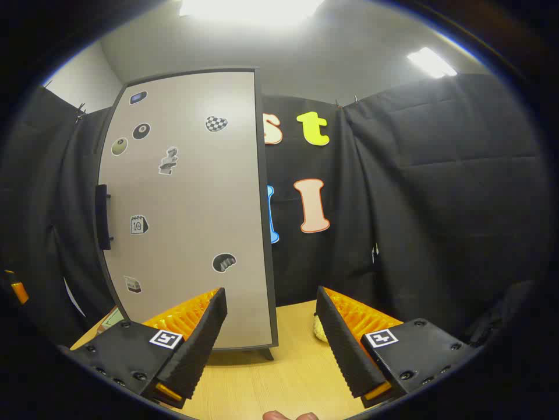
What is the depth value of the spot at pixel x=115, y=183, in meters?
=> That's 0.274 m.
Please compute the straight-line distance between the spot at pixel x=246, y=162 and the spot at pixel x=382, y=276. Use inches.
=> Roughly 33.8 in.
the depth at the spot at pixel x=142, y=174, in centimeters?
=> 29.5 cm, roughly.
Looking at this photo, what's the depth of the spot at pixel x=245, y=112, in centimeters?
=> 35.2 cm or so.
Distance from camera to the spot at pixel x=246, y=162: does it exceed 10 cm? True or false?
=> true
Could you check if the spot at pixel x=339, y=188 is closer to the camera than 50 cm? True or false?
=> false
